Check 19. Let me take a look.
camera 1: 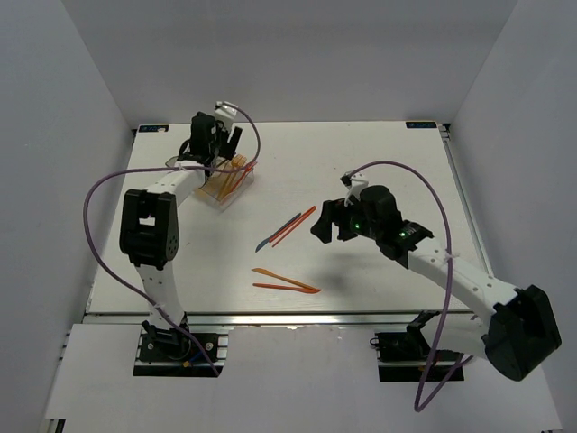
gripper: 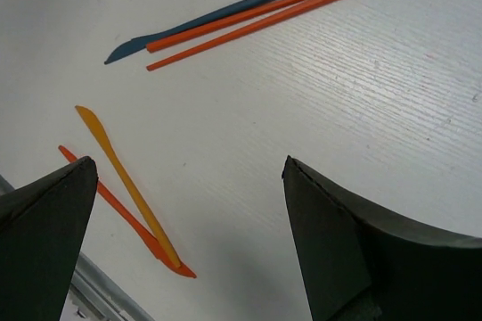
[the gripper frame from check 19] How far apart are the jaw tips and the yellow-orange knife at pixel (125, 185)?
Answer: 19.5 cm
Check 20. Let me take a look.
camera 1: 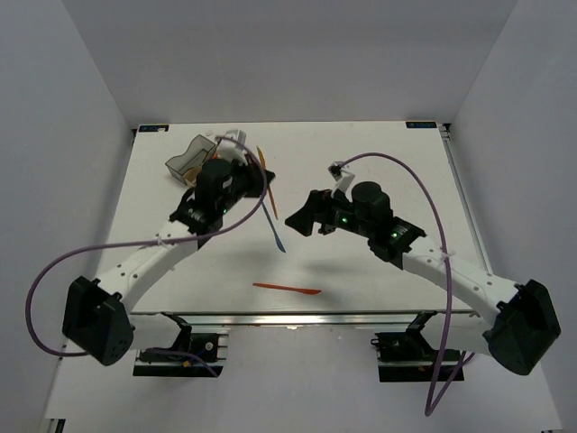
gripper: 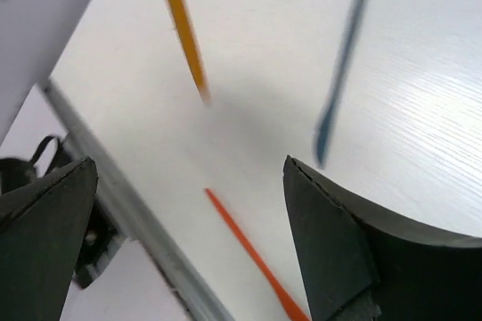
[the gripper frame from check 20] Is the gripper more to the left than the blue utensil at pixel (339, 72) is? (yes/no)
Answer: yes
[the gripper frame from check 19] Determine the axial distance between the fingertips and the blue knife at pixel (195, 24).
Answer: 18.5 cm
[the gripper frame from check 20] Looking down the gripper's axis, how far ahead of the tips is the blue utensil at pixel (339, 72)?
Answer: 17.4 cm
